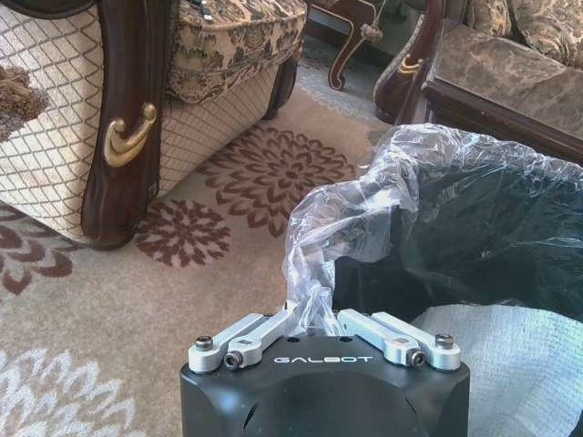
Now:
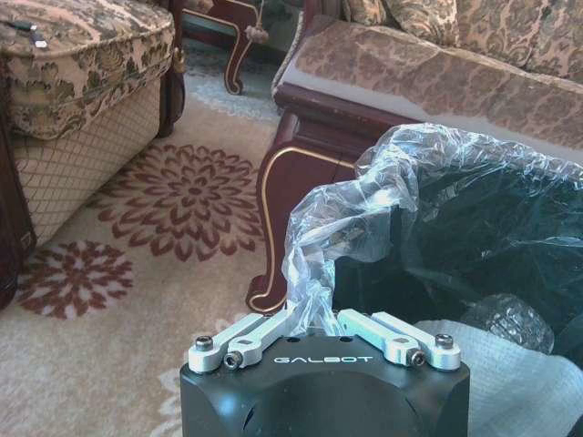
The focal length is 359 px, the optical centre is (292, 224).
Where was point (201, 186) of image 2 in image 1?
[297, 171]
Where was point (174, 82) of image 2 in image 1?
[289, 69]
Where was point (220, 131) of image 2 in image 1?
[319, 122]
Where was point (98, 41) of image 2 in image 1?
[249, 20]
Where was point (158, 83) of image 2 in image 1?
[276, 68]
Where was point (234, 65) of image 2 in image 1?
[342, 60]
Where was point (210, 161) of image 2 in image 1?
[308, 149]
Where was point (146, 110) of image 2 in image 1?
[262, 91]
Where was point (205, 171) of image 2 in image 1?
[302, 158]
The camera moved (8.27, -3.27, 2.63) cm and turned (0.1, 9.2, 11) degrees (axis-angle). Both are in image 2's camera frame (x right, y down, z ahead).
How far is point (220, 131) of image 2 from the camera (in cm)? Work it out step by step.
In image 1: (319, 122)
Lens distortion: small
Without the rotation = (319, 122) rotated by (-0.1, -9.2, -11) degrees = (242, 124)
Shift in x = 242 - 220 = 22 px
Pixels from centre = 242 - 292 = -50 px
Depth = (focal length * move right - pixels from centre * move ahead) / shift = (359 * 8.27 - (-50) * 2.63) / 22 = (2968.93 - (-131.5)) / 22 = 3100.43 / 22 = 140.9 cm
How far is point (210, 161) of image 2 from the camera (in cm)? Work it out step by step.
In image 1: (308, 149)
Lens distortion: small
Without the rotation = (308, 149) rotated by (-0.1, -9.2, -11) degrees = (236, 153)
Shift in x = 236 - 210 = 26 px
Pixels from centre = 236 - 292 = -56 px
Depth = (focal length * move right - pixels from centre * move ahead) / shift = (359 * 8.27 - (-56) * 2.63) / 26 = (2968.93 - (-147.28)) / 26 = 3116.21 / 26 = 119.9 cm
